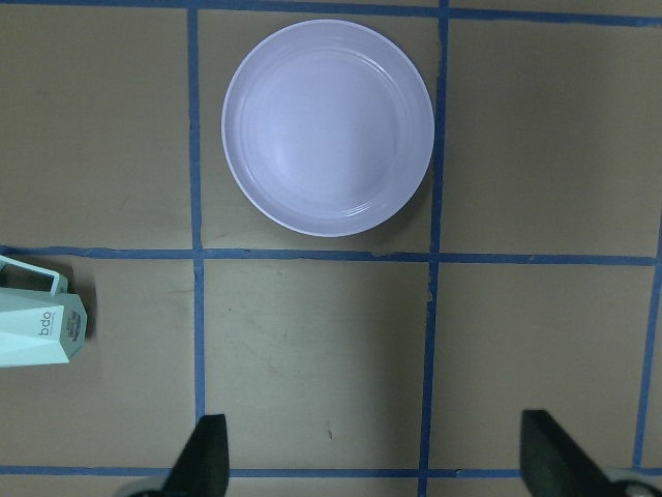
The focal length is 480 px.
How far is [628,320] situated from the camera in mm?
517

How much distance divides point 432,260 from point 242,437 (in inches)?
11.01

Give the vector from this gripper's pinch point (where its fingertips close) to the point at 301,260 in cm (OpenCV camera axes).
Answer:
(-4.7, -4.5, 33.4)

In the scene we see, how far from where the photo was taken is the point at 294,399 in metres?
0.51

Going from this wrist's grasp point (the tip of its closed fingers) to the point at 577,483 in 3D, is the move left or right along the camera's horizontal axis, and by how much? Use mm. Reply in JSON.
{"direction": "right", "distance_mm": 45}

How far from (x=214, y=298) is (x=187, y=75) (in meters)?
0.22

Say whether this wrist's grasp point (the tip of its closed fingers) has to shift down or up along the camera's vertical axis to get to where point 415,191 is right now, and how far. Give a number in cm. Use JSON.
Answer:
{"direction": "up", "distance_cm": 11.4}

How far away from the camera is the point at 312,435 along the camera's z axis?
521 mm

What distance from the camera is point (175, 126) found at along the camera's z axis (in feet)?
1.55

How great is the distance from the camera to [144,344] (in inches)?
19.71

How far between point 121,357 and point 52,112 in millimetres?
256

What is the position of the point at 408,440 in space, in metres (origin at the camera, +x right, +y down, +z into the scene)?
(0.080, 0.212, 0.526)

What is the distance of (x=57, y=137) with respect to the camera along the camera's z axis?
0.47m

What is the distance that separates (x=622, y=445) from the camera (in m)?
0.54

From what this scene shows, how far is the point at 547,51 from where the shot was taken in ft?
1.56

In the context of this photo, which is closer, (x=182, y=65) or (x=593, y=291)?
(x=182, y=65)

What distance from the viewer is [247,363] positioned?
50.7 centimetres

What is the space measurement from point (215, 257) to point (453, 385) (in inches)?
11.37

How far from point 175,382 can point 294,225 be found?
21.3cm

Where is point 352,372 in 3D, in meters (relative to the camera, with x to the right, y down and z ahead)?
(0.018, 0.133, 0.513)

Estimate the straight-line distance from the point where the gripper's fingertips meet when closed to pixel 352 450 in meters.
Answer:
0.40

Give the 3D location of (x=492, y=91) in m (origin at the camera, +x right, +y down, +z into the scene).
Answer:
(0.158, -0.156, 0.479)

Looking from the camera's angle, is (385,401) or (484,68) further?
(385,401)

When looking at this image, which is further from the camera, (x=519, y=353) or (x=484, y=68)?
(x=519, y=353)

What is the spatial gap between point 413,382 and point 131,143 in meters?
0.38
